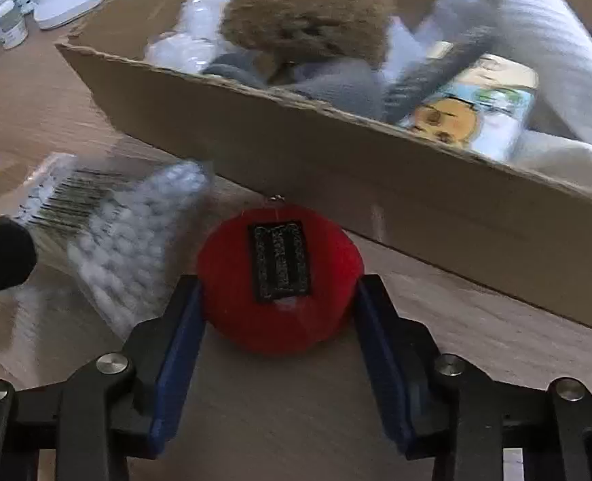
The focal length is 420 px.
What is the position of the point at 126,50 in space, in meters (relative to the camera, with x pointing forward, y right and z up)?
(0.176, -0.083, 0.090)

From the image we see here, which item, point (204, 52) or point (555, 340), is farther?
point (204, 52)

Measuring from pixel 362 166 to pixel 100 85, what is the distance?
120mm

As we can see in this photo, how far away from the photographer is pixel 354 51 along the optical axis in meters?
0.156

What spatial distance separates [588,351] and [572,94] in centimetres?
8.9

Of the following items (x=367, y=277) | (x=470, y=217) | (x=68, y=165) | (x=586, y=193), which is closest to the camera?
(x=586, y=193)

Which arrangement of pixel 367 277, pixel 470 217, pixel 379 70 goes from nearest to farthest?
1. pixel 470 217
2. pixel 367 277
3. pixel 379 70

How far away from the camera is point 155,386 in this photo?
7.8 centimetres

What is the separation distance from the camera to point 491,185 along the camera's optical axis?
0.084 meters

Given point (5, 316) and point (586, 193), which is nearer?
point (586, 193)

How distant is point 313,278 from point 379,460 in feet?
0.196

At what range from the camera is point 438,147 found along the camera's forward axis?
0.267 ft

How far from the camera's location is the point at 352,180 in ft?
0.379

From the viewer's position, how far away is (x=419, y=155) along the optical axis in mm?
87

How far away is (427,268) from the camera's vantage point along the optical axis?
142 mm

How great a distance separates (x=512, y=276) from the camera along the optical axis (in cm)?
11.7

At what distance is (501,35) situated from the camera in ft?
0.459

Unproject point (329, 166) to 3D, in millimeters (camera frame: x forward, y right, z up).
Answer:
(115, 9, 20)

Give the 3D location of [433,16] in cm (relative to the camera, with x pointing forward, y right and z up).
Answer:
(17.2, 6.8, 10.4)

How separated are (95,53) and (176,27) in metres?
0.066

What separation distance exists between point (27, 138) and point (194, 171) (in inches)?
5.83

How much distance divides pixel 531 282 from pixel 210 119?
0.113 m

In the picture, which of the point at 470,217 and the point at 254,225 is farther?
the point at 254,225
